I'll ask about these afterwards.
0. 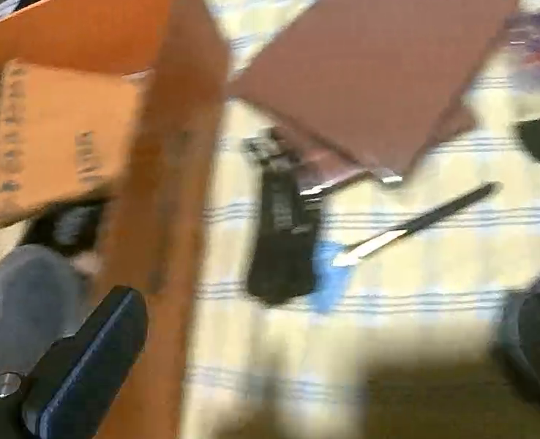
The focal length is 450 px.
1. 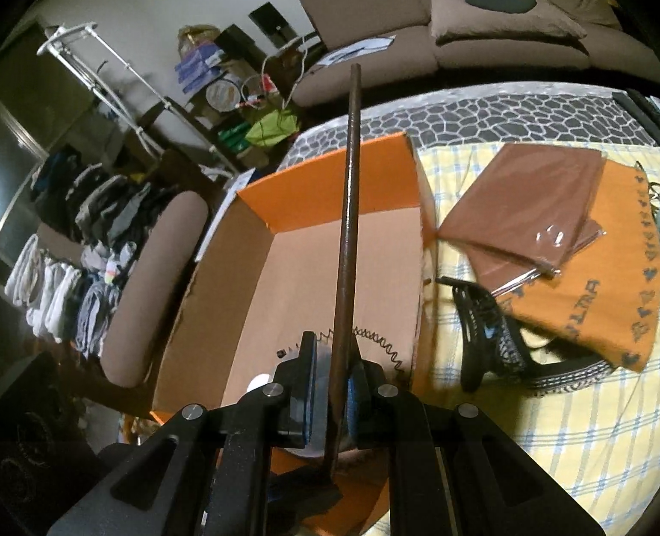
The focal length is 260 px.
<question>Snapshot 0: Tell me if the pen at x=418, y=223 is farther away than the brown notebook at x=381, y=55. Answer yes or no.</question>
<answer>No.</answer>
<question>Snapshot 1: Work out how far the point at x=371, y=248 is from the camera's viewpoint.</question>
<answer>The depth of the point at x=371, y=248 is 0.281 m.</answer>
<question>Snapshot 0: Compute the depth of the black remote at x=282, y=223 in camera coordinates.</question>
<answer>The black remote at x=282, y=223 appears at a camera distance of 0.248 m.</answer>
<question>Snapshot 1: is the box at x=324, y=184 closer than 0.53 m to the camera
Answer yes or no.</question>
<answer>Yes.</answer>
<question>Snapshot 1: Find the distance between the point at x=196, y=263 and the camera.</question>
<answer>The z-distance from the camera to the point at x=196, y=263 is 0.794 m.</answer>
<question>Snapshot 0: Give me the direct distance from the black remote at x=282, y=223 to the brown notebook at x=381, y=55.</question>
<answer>Taking depth into account, the black remote at x=282, y=223 and the brown notebook at x=381, y=55 are 0.123 m apart.</answer>
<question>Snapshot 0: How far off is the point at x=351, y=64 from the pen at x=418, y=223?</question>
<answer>As the crow flies, the pen at x=418, y=223 to the point at x=351, y=64 is 0.111 m.</answer>
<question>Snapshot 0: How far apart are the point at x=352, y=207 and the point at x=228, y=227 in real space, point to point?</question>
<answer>The distance of the point at x=352, y=207 from the point at x=228, y=227 is about 0.072 m.</answer>
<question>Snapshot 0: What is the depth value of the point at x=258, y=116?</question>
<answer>The point at x=258, y=116 appears at a camera distance of 0.286 m.</answer>
